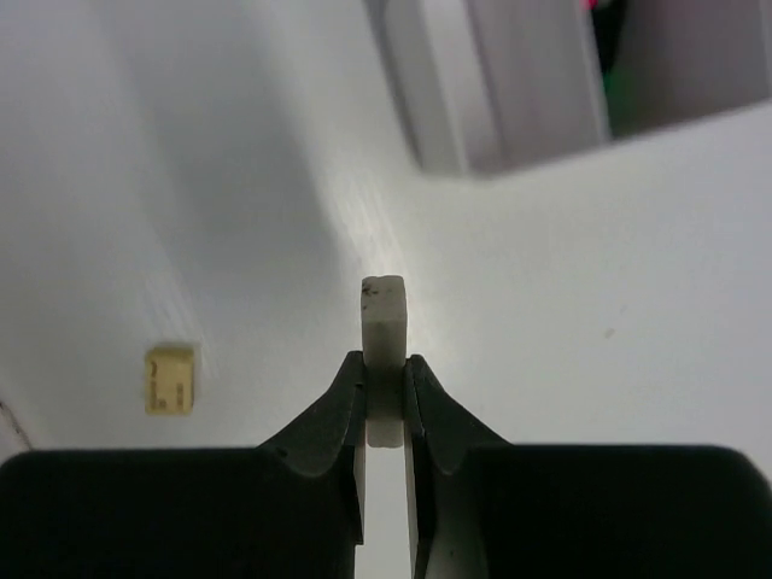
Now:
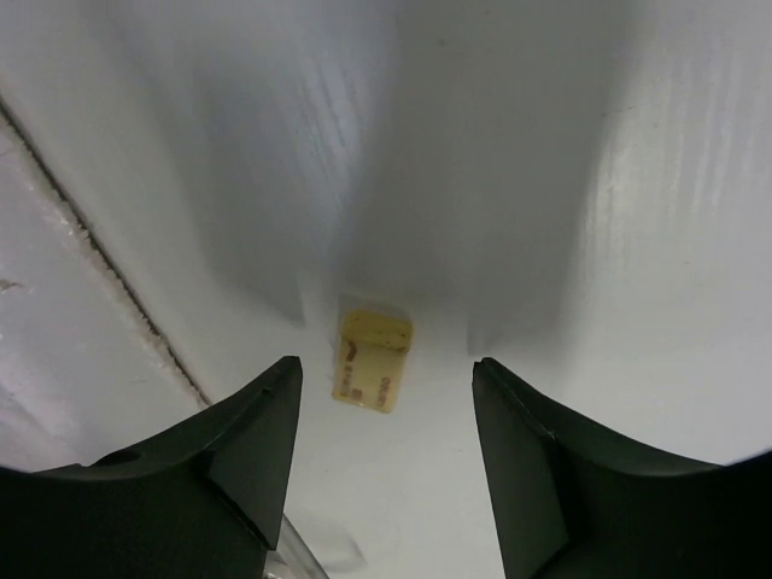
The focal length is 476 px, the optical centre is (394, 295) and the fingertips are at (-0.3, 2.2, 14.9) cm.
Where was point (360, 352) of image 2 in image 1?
[159, 368]
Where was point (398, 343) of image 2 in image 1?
[184, 356]
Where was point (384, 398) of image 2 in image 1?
[181, 401]
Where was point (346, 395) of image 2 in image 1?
[155, 407]
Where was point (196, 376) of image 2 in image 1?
[26, 431]
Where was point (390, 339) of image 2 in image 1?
[179, 354]
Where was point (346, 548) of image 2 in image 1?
out of view
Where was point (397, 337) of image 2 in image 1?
[183, 352]
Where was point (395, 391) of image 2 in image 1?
[189, 394]
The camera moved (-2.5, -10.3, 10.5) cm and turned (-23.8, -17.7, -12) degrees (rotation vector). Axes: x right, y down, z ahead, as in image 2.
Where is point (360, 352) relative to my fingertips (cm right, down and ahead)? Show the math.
Same point in image 1: (159, 368)
Lens distortion: small
With the camera's turn undone = (159, 368) rotated by (23.8, 17.7, 12) degrees = (329, 136)
Shift in y = 136 - 352 = -216 px
Pixels from centre = 136 - 295 = -159 px
Depth = (focal length × move down - pixels from centre × move ahead) / shift = (476 × (-10.3) - (-159) × 10.5) / (-216) = (-4902.8 - (-1669.5)) / (-216) = -3233.3 / (-216) = 15.0 cm
Right of the camera = (x - centre x) × depth / focal length = (360 - 394) × 15.0 / 476 = -1.1 cm
Down from the camera = (y - centre y) × depth / focal length = (352 - 295) × 15.0 / 476 = 1.8 cm
From the fingertips = (right, down, depth) - fingertips = (-1.1, 1.8, 15.0) - (-0.3, 2.2, 14.9) = (-0.8, -0.4, 0.1) cm
Would the fingertips close on that exact spot? yes
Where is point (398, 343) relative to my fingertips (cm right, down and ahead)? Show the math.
Same point in image 1: (184, 356)
Lens distortion: small
With the camera's turn undone = (184, 356) rotated by (23.8, 17.7, 12) degrees = (351, 128)
Shift in y = 128 - 343 = -215 px
Pixels from centre = 128 - 295 = -167 px
Depth = (focal length × move down - pixels from centre × move ahead) / shift = (476 × (-10.3) - (-167) × 10.5) / (-215) = (-4902.8 - (-1753.5)) / (-215) = -3149.3 / (-215) = 14.6 cm
Right of the camera = (x - centre x) × depth / focal length = (398 - 394) × 14.6 / 476 = 0.1 cm
Down from the camera = (y - centre y) × depth / focal length = (343 - 295) × 14.6 / 476 = 1.5 cm
From the fingertips = (right, down, depth) - fingertips = (0.1, 1.5, 14.6) - (-0.3, 2.2, 14.9) = (0.4, -0.7, -0.3) cm
Would the fingertips close on that exact spot? yes
